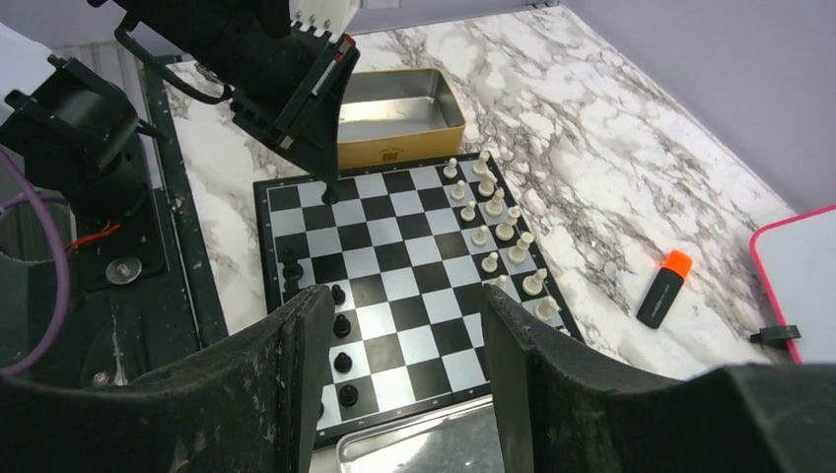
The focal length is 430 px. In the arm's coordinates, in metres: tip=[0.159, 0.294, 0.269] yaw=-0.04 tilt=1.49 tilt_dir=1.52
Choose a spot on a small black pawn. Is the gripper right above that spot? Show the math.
Small black pawn: pixel (349, 394)
Going straight down, the gripper lands at: (374, 434)
Error right in the image: about -0.022 m
Error up in the image: about 0.028 m
Image right, in the arm's axes = (cos(yaw), sin(yaw)) = (cos(-0.04), sin(-0.04)) = (0.999, -0.040)
Image up, in the arm's axes = (-sin(yaw), cos(yaw)) = (0.040, 0.999)
Move = error right * image right + error up * image up = -0.022 * (0.999, -0.040) + 0.028 * (0.040, 0.999) = (-0.021, 0.029) m
Target = tip + move = (0.159, 0.294) + (-0.021, 0.029) = (0.138, 0.323) m
Distance to move = sqrt((-0.021)^2 + 0.029^2) = 0.036 m
Lined up (within 0.02 m)? 0.036 >= 0.02, so no
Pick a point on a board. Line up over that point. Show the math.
Board: pixel (382, 243)
Going straight down, the gripper lands at: (374, 434)
Error right in the image: about -0.002 m
Error up in the image: about 0.180 m
Image right, in the arm's axes = (cos(yaw), sin(yaw)) = (cos(-0.04), sin(-0.04)) = (0.999, -0.040)
Image up, in the arm's axes = (-sin(yaw), cos(yaw)) = (0.040, 0.999)
Move = error right * image right + error up * image up = -0.002 * (0.999, -0.040) + 0.180 * (0.040, 0.999) = (0.005, 0.180) m
Target = tip + move = (0.159, 0.294) + (0.005, 0.180) = (0.164, 0.474) m
Distance to move = sqrt(0.005^2 + 0.180^2) = 0.180 m
Lined up already (within 0.02 m)? 0.180 >= 0.02, so no
